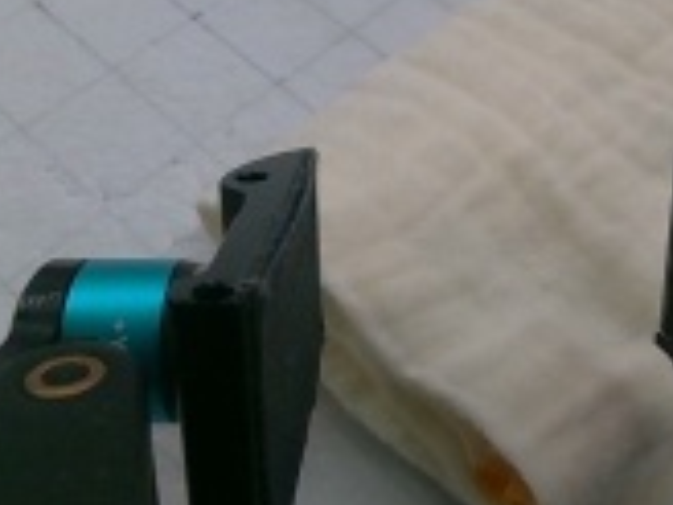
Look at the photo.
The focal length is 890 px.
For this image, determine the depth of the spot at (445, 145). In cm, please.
12.2 cm.
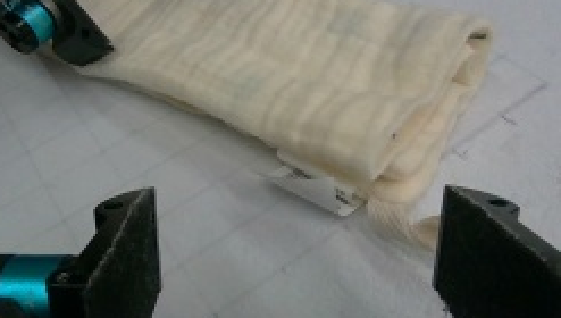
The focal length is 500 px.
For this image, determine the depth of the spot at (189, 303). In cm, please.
13.9 cm.
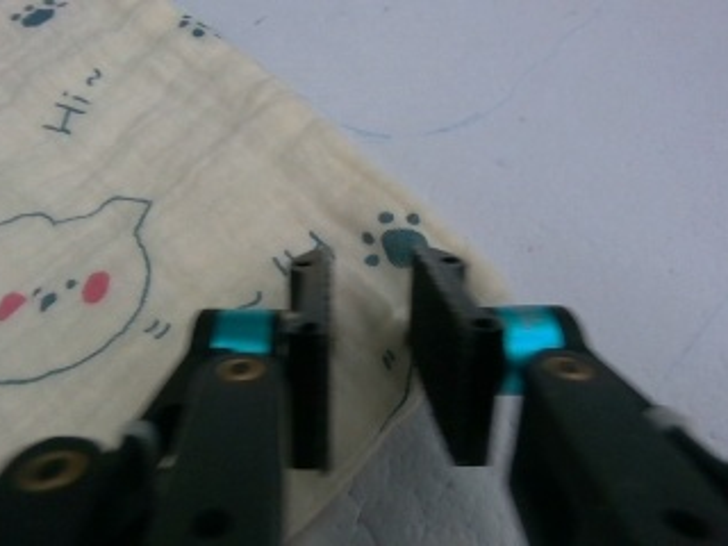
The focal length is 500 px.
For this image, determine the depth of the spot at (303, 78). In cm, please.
14.4 cm.
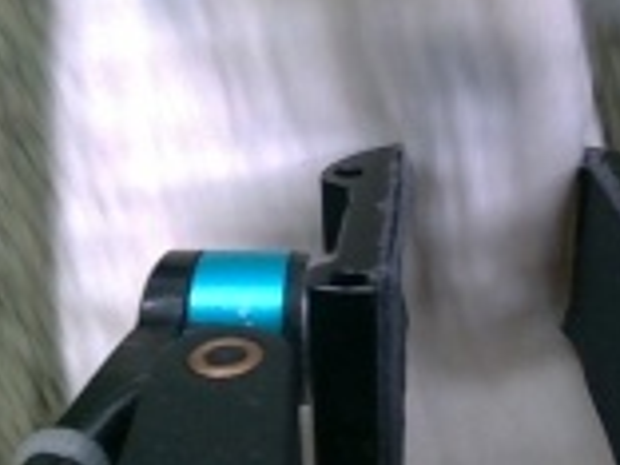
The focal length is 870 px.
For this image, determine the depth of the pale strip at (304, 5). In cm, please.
14.0 cm.
